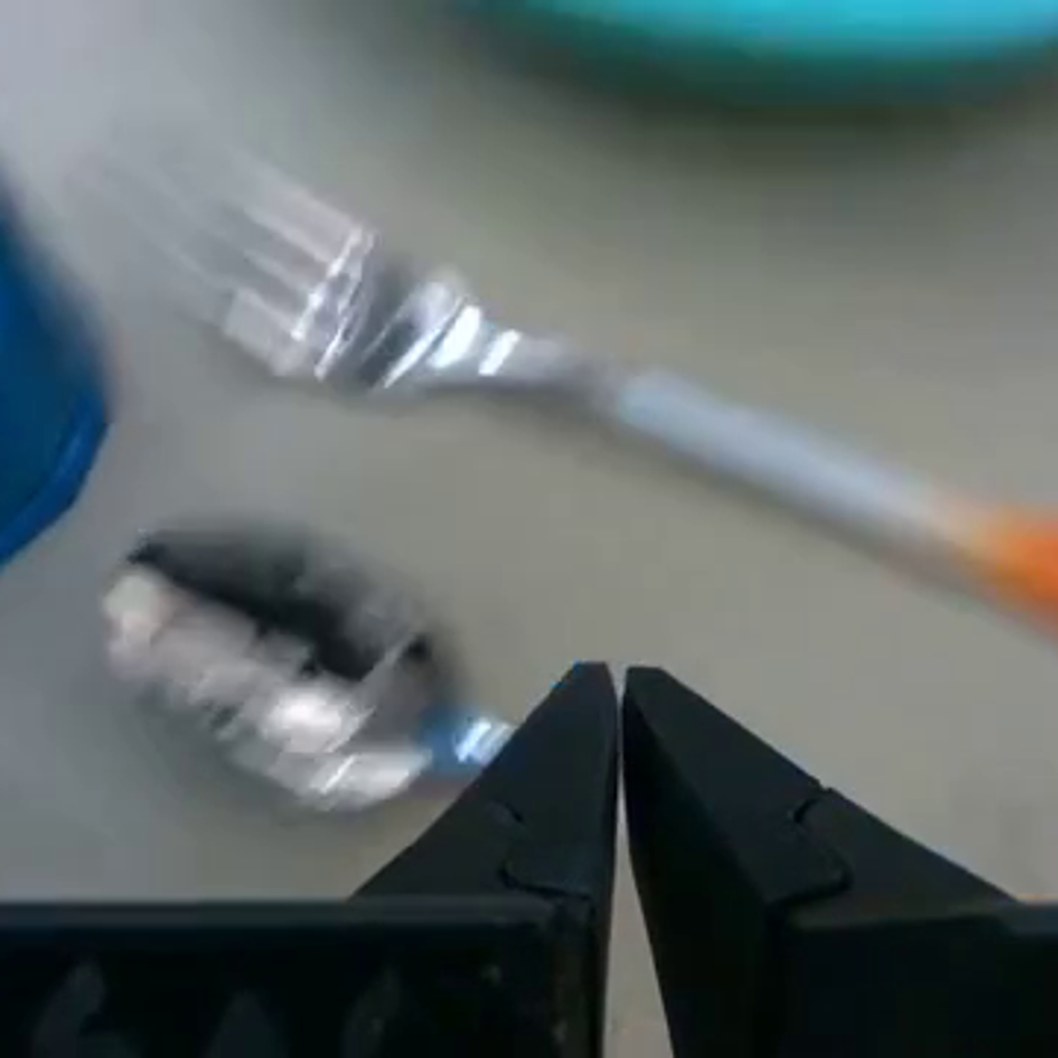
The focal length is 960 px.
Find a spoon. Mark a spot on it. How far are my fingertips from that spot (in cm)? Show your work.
Where the fingertips would meet: pixel (622, 704), depth ≈ 11.0 cm
Spoon: pixel (268, 653), depth ≈ 13.7 cm
Ahead = object depth - fingertip depth = 13.7 - 11.0 = 2.7 cm
Right of the fingertips ≈ -4.8 cm
Down from the fingertips ≈ -0.2 cm
Total distance = sqrt(ahead^2 + right^2 + down^2) = sqrt(2.7^2 + (-4.8)^2 + (-0.2)^2) = 5.5 cm
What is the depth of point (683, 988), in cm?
8.0
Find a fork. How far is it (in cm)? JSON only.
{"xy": [765, 465], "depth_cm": 15.5}
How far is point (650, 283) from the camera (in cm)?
16.5
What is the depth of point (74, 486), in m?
0.15
